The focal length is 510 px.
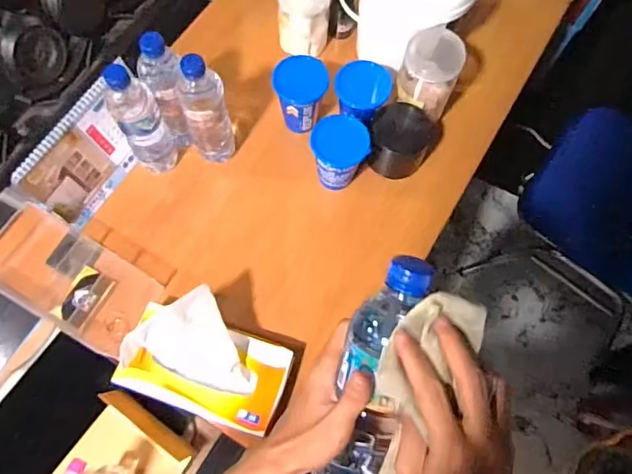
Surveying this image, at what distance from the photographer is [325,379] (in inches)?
15.70

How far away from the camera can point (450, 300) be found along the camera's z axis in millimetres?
360

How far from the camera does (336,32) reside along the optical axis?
0.988 meters

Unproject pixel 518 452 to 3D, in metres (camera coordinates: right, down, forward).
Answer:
(0.596, 0.635, 1.507)

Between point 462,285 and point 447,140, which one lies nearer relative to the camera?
point 447,140

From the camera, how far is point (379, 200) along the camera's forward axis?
882mm

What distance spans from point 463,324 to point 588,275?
1080 mm

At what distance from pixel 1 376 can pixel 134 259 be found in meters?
0.285

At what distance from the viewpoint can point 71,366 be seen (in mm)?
805

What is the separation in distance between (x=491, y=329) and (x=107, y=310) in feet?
4.165

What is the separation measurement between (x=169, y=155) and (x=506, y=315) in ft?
4.041

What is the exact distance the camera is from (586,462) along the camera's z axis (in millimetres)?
1300

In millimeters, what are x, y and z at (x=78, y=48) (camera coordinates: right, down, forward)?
(-417, -331, 900)

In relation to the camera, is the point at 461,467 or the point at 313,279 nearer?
the point at 461,467

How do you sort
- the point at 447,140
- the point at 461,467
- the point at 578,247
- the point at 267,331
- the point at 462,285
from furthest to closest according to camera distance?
the point at 462,285 > the point at 578,247 > the point at 447,140 > the point at 267,331 > the point at 461,467

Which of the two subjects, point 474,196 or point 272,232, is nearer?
point 272,232

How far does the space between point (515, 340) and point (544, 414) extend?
23.3cm

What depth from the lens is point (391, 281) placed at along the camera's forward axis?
36.7 centimetres

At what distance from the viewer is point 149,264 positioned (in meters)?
0.829

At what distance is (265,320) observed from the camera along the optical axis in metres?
0.792

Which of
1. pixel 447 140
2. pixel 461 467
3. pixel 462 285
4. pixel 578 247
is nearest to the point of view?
pixel 461 467

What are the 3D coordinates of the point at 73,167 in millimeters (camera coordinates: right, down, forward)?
(-380, -108, 802)

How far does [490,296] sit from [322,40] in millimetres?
1056
